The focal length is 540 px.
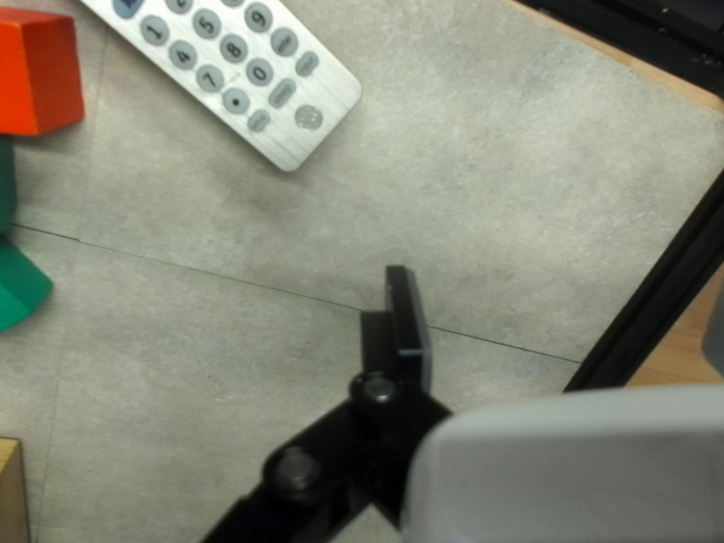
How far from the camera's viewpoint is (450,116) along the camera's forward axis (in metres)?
0.245

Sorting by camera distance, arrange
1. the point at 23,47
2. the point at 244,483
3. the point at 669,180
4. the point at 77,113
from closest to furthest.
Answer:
the point at 23,47, the point at 77,113, the point at 669,180, the point at 244,483

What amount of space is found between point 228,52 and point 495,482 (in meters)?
0.185

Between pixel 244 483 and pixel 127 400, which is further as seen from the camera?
pixel 244 483

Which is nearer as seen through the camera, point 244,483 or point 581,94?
point 581,94

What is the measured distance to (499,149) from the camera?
10.04 inches

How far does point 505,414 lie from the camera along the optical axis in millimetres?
81

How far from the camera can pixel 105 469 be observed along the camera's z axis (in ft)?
1.113

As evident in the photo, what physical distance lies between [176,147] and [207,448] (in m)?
0.194

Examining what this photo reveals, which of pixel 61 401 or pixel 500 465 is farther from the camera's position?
pixel 61 401

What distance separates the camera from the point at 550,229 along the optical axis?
0.924 feet

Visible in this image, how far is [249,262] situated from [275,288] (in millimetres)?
20

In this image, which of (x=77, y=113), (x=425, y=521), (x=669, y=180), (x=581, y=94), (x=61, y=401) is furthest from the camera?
(x=61, y=401)

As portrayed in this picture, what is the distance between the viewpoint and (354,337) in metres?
0.306

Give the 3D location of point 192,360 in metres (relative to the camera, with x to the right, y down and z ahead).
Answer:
(-0.094, 0.049, 0.302)

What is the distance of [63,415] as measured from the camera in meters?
0.313

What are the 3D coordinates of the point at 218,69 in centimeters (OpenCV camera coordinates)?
(-5.4, -7.6, 20.5)

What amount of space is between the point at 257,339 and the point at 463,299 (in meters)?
0.116

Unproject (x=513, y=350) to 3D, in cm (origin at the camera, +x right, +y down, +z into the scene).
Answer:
(9.1, 4.7, 32.4)

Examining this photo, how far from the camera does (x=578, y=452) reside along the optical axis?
7.3 centimetres

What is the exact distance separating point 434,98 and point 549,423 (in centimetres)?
18.9

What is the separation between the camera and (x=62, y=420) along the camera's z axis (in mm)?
315

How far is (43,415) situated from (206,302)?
124mm
